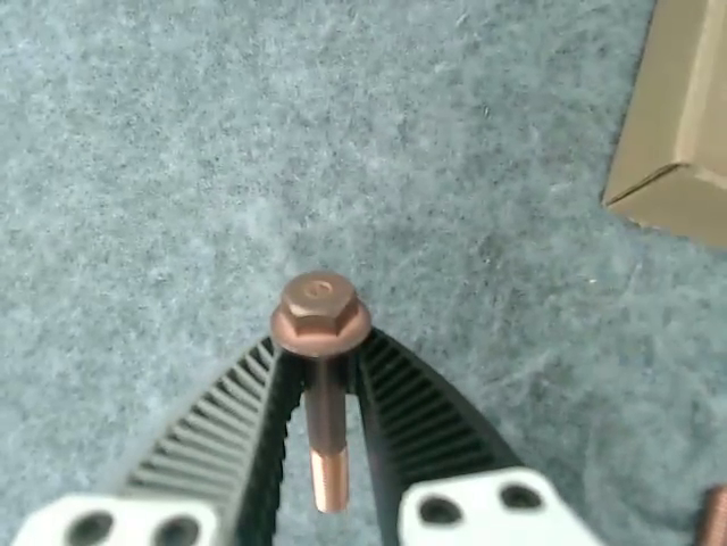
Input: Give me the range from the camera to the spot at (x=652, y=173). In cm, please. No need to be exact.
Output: 15 cm.
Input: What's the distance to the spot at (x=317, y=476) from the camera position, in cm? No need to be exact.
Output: 14 cm.
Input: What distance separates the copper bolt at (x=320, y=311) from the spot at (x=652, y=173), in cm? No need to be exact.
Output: 11 cm.
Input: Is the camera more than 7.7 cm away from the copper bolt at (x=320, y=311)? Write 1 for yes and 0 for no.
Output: 1
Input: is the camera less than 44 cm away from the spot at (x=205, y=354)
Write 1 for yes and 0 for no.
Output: 1
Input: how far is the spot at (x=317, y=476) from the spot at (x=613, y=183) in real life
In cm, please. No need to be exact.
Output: 13 cm.
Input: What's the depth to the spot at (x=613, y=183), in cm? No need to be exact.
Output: 18 cm.
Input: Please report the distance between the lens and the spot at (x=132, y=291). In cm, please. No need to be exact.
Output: 18 cm.
